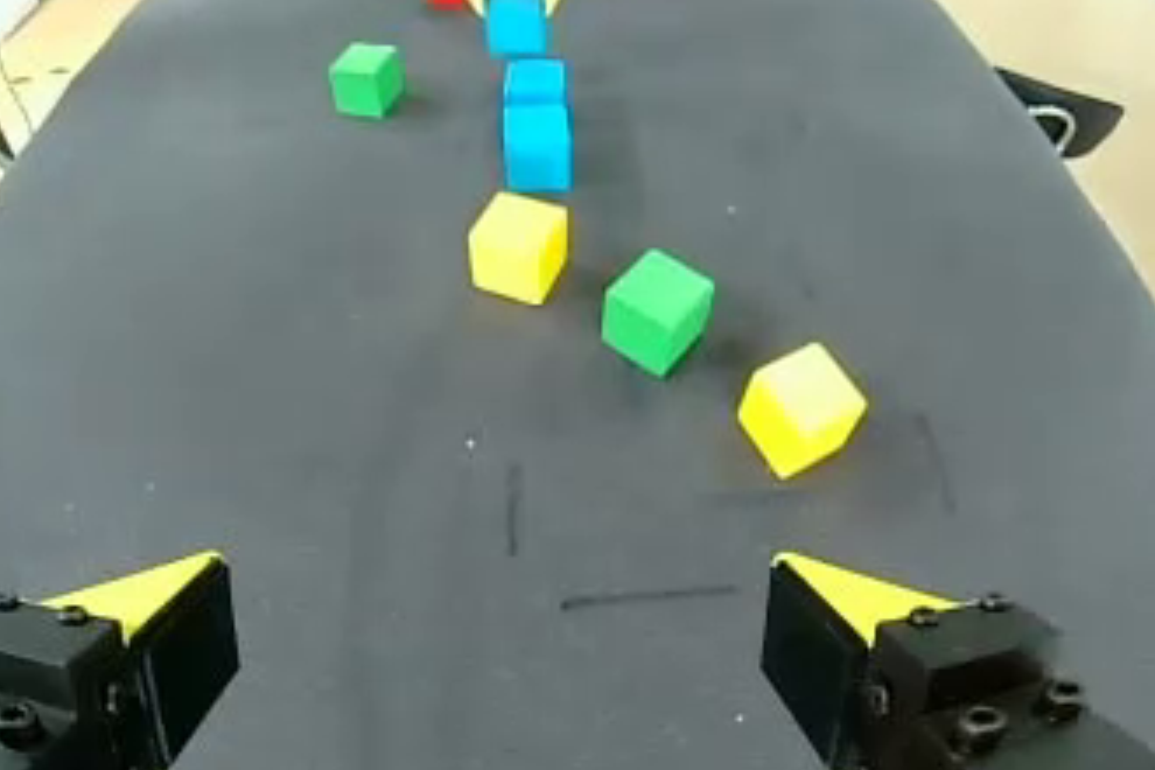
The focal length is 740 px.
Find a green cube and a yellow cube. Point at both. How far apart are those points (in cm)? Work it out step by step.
Green cube: pixel (663, 299), depth ~ 26.7 cm
Yellow cube: pixel (516, 246), depth ~ 28.8 cm
Difference in the image plane ~ 5.8 cm
Depth difference = 28.8 - 26.7 = 2.1 cm
Total distance = sqrt(difference in the image plane**2 + depth difference**2) = sqrt(5.8**2 + 2.1**2) = 6.2 cm
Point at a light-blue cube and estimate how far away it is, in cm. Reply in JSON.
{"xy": [540, 138], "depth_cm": 33.4}
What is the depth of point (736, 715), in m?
0.195
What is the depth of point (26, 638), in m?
0.061
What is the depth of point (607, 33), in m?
0.456
